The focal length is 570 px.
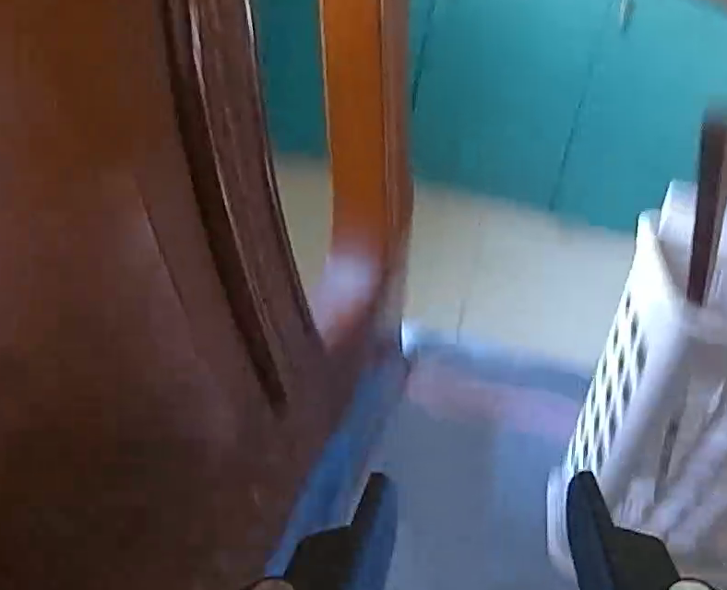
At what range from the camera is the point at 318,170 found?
1.591 meters

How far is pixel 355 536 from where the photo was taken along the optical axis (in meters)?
0.092

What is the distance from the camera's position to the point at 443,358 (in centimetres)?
34.9

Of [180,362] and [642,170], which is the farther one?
[642,170]

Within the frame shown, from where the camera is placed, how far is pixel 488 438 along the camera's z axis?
310 millimetres

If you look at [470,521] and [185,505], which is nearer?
[185,505]

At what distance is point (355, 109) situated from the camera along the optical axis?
23.9cm

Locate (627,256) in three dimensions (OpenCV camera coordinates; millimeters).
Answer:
(719, -116, 1436)

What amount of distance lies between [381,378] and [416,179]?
1315 millimetres

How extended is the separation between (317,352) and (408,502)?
0.103m

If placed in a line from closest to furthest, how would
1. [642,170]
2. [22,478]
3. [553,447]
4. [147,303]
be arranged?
[22,478], [147,303], [553,447], [642,170]

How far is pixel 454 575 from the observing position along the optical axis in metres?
0.243

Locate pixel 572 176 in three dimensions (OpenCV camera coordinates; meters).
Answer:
(0.548, -0.328, 1.424)

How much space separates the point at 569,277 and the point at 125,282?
1.315 metres

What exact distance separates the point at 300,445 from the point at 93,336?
11.8 cm

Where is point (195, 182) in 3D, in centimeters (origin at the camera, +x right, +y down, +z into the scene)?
(-4.6, -3.0, 14.5)

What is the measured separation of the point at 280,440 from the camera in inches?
8.02

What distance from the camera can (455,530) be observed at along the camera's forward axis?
0.862 ft

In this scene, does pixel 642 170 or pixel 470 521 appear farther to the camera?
pixel 642 170

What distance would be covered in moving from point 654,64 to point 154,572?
145.5 cm

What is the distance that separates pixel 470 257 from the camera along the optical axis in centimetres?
132.2

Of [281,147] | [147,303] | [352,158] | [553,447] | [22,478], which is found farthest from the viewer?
[281,147]

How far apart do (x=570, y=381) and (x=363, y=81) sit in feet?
0.774
